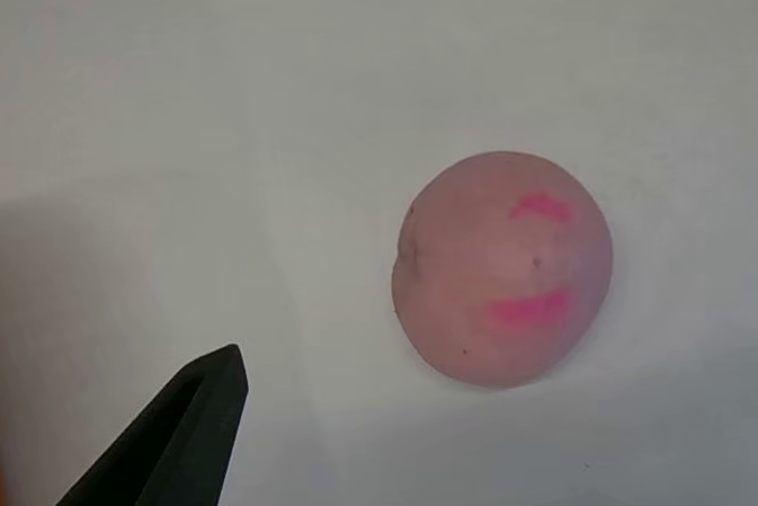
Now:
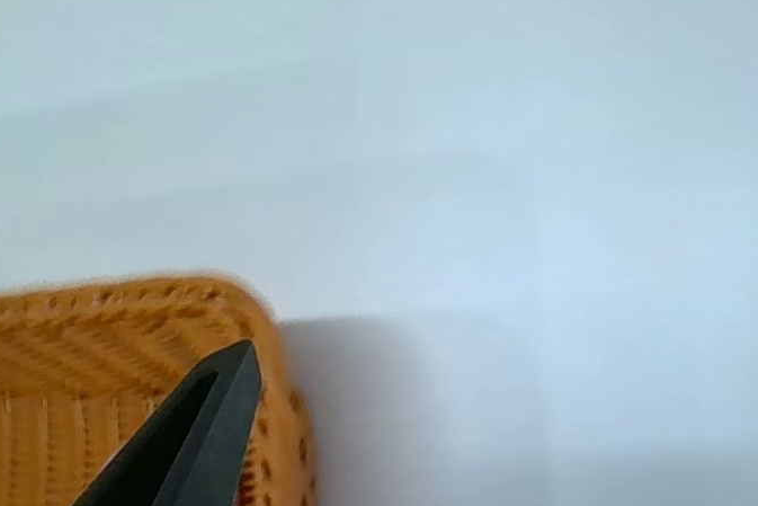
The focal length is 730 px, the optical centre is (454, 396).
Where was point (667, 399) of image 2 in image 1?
hidden
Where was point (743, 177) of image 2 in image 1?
out of view
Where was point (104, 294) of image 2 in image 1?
out of view
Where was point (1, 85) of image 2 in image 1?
out of view
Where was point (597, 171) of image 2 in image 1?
out of view
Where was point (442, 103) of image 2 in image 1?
out of view
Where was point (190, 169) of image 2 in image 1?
out of view
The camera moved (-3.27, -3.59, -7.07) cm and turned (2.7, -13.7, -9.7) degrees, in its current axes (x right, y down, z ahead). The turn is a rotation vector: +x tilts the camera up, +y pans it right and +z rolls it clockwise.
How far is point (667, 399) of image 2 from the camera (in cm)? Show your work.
In image 1: hidden, so can't triangulate
Depth by eye ≈ 31.6 cm
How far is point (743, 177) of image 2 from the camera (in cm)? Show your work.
In image 1: out of view, so can't triangulate
Depth by eye ≈ 31.0 cm
